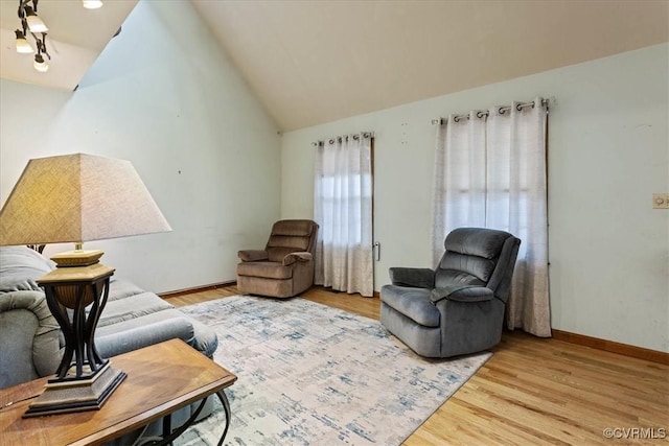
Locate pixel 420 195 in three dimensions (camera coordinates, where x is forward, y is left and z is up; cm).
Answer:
(382, -102, 32)

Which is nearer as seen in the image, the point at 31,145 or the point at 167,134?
the point at 31,145

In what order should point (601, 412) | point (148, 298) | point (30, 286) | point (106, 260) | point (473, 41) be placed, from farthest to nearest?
1. point (106, 260)
2. point (473, 41)
3. point (148, 298)
4. point (601, 412)
5. point (30, 286)

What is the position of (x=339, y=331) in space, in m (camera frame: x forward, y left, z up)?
(3.08, -0.04, -1.04)

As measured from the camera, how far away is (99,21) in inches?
93.4

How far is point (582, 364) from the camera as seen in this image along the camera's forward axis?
245 cm

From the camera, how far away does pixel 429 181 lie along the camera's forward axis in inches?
147

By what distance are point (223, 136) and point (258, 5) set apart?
1779 mm

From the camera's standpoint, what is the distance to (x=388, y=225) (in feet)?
13.6

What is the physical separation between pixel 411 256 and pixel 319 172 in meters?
1.90

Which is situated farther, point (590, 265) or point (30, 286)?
point (590, 265)

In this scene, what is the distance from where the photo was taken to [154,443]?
1228 mm

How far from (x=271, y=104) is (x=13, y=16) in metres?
3.22

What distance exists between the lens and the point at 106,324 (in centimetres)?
192

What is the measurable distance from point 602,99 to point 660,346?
78.8 inches

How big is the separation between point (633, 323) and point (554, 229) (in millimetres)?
913

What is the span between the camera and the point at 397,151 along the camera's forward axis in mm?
4027

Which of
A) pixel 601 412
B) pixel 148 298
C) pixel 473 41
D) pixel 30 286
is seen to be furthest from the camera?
pixel 473 41

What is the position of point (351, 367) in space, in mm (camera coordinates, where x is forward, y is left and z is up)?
(2389, -128, -1068)

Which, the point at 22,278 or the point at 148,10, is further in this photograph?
the point at 148,10

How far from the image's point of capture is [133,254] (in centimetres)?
393

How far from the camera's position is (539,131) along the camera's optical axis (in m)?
2.92

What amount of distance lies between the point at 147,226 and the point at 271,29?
3.78 m
